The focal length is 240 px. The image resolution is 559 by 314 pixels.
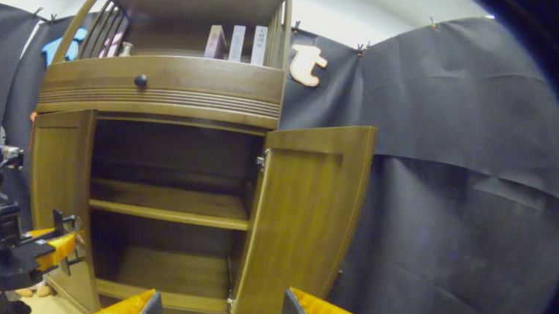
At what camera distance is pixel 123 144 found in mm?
684

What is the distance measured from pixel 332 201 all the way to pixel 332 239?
46mm

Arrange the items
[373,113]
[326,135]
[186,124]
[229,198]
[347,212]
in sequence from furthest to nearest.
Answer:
[373,113] → [229,198] → [186,124] → [326,135] → [347,212]

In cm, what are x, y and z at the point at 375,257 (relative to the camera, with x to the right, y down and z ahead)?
(40.7, 42.0, 81.7)

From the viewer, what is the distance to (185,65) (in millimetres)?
436

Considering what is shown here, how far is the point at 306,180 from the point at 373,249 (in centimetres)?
73.9

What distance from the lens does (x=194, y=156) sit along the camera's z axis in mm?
768

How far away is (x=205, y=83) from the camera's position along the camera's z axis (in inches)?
17.55

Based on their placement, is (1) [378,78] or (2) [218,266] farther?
(1) [378,78]

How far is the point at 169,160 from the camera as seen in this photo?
0.742 metres

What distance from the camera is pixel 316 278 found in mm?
234

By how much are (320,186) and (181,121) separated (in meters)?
0.312

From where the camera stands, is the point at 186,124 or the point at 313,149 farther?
the point at 186,124

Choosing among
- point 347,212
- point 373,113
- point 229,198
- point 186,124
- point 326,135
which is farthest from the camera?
point 373,113

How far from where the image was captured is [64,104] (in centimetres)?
35.2

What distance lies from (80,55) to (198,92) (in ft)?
1.425

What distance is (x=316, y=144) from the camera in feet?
0.998

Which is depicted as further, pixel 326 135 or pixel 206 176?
pixel 206 176

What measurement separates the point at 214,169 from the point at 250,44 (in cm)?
54.2

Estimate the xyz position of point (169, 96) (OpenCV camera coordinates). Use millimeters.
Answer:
(-210, -147, 426)

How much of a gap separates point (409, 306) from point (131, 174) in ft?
3.628

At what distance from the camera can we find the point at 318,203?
0.273m

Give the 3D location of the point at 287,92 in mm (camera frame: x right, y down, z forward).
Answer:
(50, -344, 1074)
